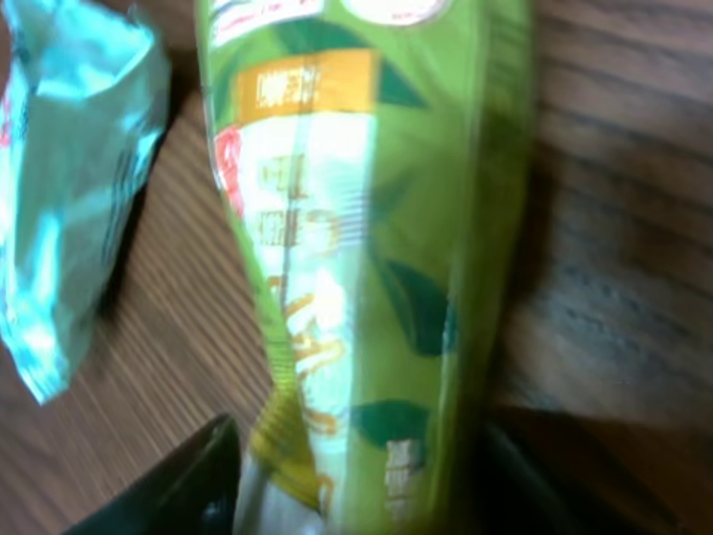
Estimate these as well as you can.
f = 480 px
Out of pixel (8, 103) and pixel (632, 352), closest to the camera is pixel (632, 352).
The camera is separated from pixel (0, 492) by twenty-two centimetres.
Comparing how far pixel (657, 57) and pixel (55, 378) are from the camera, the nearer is pixel (657, 57).
